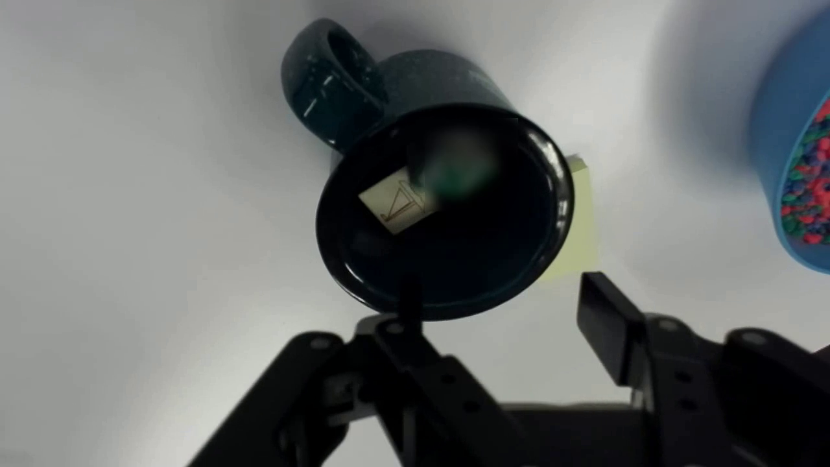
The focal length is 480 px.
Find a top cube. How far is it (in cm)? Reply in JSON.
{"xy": [393, 203], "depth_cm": 23.6}
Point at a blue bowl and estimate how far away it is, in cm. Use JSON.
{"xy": [775, 132], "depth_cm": 24.7}
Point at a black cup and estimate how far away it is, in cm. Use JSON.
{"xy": [466, 259], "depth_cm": 22.9}
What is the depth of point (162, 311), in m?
0.327
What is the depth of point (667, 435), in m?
0.077
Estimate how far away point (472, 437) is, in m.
0.078
